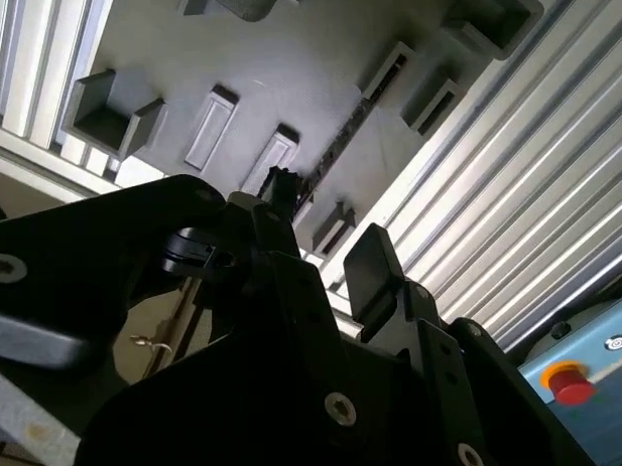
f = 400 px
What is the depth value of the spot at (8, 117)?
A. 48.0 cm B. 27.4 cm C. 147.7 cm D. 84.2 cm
B
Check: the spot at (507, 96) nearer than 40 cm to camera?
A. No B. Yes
B
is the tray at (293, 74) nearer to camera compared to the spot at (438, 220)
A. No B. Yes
B
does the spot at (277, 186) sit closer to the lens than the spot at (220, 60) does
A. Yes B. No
A
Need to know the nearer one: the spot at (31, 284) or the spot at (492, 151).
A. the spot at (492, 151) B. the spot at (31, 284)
B
